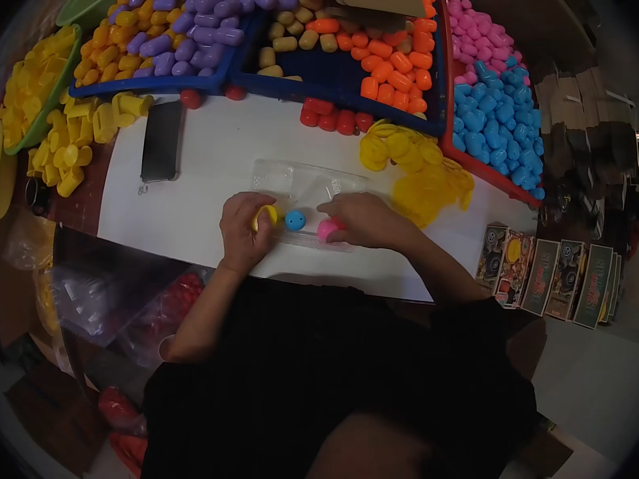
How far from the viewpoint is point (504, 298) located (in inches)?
17.01

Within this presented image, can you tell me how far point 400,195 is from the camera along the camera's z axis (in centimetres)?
42.4

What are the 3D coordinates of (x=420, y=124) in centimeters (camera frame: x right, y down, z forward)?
(17.7, -20.2, 37.0)

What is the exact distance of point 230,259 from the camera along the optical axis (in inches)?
13.60

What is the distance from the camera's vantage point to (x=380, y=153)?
396 millimetres

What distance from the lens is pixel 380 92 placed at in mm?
386

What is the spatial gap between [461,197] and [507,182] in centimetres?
12.4

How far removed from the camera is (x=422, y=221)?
431mm

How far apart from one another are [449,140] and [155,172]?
51.8cm

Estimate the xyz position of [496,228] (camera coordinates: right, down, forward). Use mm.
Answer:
(397, -25, 448)

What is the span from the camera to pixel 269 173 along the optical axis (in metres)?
0.381

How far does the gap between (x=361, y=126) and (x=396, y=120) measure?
6.4cm

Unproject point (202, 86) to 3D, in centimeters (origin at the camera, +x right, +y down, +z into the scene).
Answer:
(-19.1, -24.9, 31.0)

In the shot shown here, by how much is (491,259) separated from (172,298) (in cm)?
116.4

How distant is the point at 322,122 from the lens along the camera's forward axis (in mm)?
383

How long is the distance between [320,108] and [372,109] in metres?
0.093

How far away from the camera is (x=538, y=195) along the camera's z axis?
41.8 cm
